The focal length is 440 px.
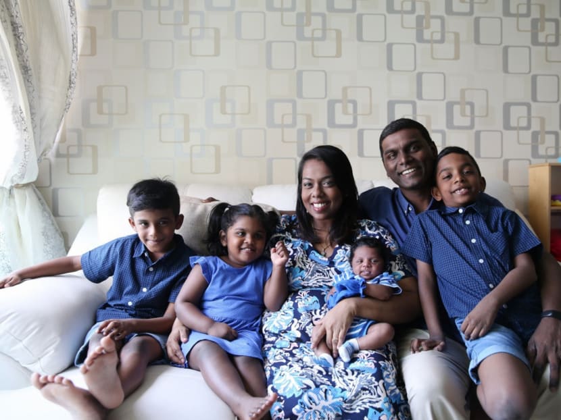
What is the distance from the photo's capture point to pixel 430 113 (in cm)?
255

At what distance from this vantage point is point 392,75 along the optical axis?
2521mm

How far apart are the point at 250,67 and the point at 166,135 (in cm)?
61

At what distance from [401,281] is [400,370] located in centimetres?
30

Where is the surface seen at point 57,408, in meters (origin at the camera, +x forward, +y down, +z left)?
(1.11, 0.51, 0.57)

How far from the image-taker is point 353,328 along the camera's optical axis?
1345 mm

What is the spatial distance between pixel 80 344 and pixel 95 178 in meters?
1.27

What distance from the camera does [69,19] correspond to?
226cm

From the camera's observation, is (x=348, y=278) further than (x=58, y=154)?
No

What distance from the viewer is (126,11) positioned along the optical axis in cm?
241

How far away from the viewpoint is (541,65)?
2604 mm

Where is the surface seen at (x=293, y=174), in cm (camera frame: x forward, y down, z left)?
(250, -20, -7)

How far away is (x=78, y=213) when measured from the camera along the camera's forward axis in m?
2.45

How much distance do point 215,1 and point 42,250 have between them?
1.62 m

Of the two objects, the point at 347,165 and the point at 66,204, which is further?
the point at 66,204

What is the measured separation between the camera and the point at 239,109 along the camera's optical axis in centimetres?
246

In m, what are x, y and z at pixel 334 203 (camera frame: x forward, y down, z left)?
(1.55, -0.02, -0.19)

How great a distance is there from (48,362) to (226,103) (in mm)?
1622

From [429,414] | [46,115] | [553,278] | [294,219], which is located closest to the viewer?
[429,414]

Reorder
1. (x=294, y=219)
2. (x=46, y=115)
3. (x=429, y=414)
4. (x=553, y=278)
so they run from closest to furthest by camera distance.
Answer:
(x=429, y=414)
(x=553, y=278)
(x=294, y=219)
(x=46, y=115)

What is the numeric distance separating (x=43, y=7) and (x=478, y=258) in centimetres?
228

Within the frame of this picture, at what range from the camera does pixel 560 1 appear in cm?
259

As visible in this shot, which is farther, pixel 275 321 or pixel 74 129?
pixel 74 129
